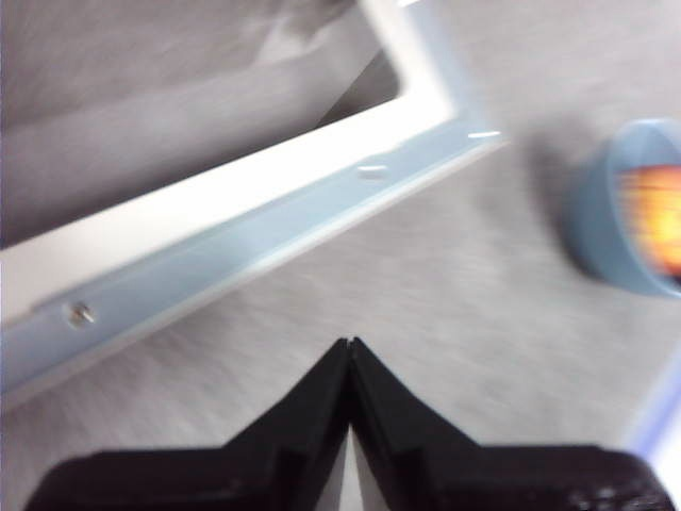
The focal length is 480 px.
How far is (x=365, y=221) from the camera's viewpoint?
0.805ft

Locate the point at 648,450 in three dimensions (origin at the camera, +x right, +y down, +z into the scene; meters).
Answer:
(0.200, 0.130, 0.324)

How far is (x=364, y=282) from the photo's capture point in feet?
0.78

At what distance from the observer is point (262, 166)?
0.18 meters

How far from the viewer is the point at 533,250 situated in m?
0.30

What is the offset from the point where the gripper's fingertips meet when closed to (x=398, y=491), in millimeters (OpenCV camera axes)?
(6, 3, -56)

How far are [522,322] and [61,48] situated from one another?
266 mm

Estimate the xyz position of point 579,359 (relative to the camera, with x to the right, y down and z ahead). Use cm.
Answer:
(14.5, 6.5, 30.6)

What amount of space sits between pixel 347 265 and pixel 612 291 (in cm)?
21.0

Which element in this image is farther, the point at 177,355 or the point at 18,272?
the point at 177,355

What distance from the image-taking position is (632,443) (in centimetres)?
31.6

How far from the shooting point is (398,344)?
0.24 m

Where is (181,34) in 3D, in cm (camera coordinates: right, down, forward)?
(-7.3, -9.7, 21.3)

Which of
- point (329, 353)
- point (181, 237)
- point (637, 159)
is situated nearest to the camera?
point (329, 353)

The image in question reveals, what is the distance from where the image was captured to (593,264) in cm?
32.6

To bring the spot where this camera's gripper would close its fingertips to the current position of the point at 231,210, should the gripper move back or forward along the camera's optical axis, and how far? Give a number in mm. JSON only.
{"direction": "forward", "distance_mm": 43}

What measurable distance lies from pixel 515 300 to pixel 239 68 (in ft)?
0.65

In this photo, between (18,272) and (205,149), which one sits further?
(205,149)

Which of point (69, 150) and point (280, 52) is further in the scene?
point (280, 52)

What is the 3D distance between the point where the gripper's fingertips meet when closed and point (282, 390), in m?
0.09

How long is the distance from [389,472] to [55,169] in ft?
0.56

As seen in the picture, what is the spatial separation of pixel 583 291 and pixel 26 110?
0.32m

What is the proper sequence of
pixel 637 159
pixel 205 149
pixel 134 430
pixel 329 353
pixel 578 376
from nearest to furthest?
1. pixel 329 353
2. pixel 134 430
3. pixel 205 149
4. pixel 578 376
5. pixel 637 159

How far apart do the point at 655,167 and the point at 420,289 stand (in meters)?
0.20

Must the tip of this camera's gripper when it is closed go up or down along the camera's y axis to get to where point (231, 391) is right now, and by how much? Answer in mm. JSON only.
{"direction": "down", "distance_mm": 25}

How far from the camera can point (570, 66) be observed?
364 millimetres

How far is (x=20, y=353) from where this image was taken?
0.429 feet
